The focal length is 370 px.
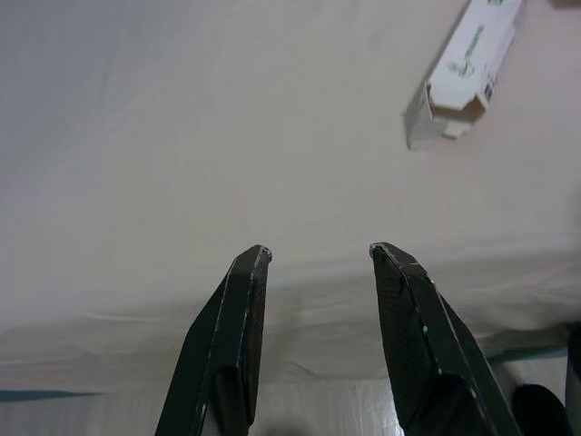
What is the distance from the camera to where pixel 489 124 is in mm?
267

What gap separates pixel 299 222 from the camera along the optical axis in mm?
269

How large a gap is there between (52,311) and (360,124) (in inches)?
11.35

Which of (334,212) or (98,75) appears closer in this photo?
(334,212)

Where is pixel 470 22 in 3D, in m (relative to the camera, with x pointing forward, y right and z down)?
(0.280, 0.136, -0.148)

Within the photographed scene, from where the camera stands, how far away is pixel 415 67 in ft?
1.014

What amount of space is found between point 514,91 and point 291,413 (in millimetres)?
584

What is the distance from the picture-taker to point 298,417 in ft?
2.054

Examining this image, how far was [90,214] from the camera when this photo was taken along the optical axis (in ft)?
1.067

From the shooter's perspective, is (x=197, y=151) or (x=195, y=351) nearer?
(x=195, y=351)

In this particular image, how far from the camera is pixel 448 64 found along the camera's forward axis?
0.861ft

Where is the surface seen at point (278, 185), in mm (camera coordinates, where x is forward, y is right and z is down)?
(288, -12, -24)

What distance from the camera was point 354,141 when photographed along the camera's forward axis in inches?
11.39

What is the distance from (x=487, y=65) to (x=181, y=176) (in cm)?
25.1

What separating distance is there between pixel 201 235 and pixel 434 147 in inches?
7.35

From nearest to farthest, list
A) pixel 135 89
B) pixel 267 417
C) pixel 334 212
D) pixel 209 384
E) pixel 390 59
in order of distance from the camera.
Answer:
pixel 209 384
pixel 334 212
pixel 390 59
pixel 135 89
pixel 267 417

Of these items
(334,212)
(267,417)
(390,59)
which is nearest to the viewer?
(334,212)

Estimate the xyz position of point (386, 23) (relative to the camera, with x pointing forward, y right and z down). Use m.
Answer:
(0.347, 0.088, -0.183)

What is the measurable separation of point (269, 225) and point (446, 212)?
0.124 m

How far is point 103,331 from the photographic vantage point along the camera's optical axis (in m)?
0.291

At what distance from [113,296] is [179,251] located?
0.062 meters

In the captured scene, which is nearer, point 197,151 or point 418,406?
point 418,406

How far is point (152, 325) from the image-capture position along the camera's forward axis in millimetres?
281
